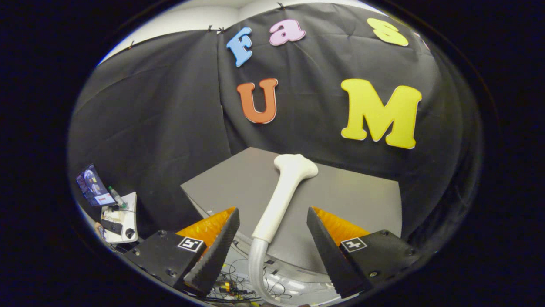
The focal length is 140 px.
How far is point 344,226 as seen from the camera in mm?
95

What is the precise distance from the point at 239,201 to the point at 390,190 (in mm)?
377

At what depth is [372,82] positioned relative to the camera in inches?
15.81

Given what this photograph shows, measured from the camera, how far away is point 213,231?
0.299 ft

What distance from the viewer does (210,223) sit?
0.339 ft

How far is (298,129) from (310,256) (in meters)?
0.685

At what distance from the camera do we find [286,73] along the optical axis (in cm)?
60.9

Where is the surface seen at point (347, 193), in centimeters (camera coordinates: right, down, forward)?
(17.1, 10.7, 27.6)

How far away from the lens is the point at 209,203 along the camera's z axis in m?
0.266

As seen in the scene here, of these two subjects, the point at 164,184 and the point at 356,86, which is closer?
the point at 356,86

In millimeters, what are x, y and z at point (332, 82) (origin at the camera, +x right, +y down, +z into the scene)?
(269, -373, 517)

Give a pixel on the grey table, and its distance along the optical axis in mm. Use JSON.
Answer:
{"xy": [356, 200], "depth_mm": 250}

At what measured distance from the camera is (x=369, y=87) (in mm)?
424

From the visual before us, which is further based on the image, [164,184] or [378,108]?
[164,184]

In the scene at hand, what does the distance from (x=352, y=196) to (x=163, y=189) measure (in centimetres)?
101.0

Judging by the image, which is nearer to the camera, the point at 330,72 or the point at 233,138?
the point at 330,72

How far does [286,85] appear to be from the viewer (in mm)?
650

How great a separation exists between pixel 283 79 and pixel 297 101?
0.163m
